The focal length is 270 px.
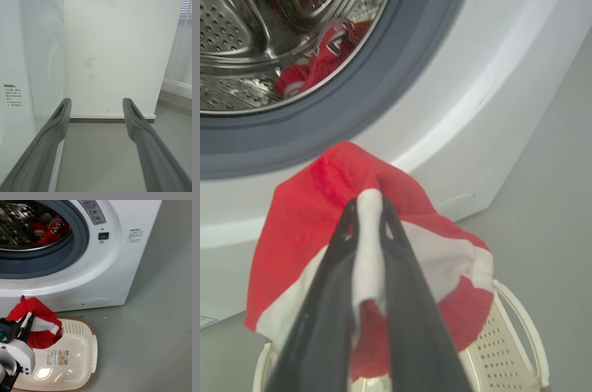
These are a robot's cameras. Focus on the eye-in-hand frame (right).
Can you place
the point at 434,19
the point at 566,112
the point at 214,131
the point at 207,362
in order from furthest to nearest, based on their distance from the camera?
the point at 566,112 > the point at 207,362 > the point at 214,131 > the point at 434,19

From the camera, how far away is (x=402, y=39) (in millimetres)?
222

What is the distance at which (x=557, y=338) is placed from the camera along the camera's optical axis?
0.459 m

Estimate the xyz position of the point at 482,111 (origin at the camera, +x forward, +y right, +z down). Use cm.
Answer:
(28.6, 9.0, -8.9)

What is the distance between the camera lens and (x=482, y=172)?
40.7cm

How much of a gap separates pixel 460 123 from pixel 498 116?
0.158 ft

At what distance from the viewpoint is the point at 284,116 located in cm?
28.0

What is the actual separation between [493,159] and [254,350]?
1.644 feet

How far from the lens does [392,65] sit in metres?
0.229

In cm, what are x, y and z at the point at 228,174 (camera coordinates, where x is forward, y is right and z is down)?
(24.0, -15.8, -2.0)

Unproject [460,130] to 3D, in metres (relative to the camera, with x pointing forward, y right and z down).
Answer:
(0.297, 0.069, -0.072)

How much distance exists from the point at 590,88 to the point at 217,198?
0.979m

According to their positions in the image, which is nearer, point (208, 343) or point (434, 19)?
point (434, 19)

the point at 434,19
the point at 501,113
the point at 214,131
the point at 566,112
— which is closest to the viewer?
the point at 434,19

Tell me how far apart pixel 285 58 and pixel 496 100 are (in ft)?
1.508

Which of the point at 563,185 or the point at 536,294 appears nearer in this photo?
the point at 536,294

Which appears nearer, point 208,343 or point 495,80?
point 495,80

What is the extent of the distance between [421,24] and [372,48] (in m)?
0.071

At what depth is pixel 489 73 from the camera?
0.862 ft

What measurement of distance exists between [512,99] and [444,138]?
0.267 feet

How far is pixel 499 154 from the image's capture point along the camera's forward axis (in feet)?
1.258

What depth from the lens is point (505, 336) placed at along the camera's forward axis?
0.341m

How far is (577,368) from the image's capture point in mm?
435
